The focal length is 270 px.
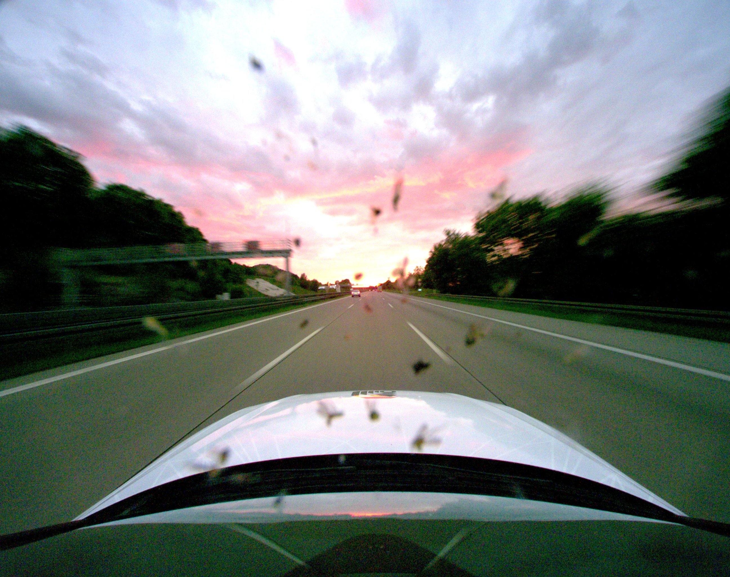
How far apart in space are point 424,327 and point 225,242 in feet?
82.2

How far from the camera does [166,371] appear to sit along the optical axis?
5316 mm

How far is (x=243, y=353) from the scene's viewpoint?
680 cm

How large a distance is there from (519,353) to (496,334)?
2.67 meters

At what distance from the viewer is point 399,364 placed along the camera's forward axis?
5.51 m

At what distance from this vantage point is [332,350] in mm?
6950

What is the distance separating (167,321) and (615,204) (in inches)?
990

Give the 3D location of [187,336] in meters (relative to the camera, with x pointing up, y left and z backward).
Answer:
(-1.76, 6.60, -9.86)

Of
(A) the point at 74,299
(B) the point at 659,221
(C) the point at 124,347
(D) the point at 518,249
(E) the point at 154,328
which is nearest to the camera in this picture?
(C) the point at 124,347

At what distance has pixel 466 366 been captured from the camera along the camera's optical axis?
212 inches

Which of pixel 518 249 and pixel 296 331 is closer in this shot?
pixel 296 331

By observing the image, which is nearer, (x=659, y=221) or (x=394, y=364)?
(x=394, y=364)

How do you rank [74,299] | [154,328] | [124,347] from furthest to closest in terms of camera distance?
1. [74,299]
2. [154,328]
3. [124,347]

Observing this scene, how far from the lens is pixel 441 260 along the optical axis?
48.6m

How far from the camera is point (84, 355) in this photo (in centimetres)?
649

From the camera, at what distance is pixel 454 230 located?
48432 mm

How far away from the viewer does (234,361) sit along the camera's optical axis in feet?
20.1

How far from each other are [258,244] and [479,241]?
2281 cm

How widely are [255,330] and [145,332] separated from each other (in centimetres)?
355

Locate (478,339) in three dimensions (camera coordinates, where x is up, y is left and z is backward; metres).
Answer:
(-1.52, -3.20, -8.09)

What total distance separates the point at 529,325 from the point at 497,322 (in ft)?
4.53

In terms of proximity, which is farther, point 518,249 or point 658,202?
point 518,249

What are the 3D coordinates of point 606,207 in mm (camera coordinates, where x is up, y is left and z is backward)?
(5046, -15157, -17511)
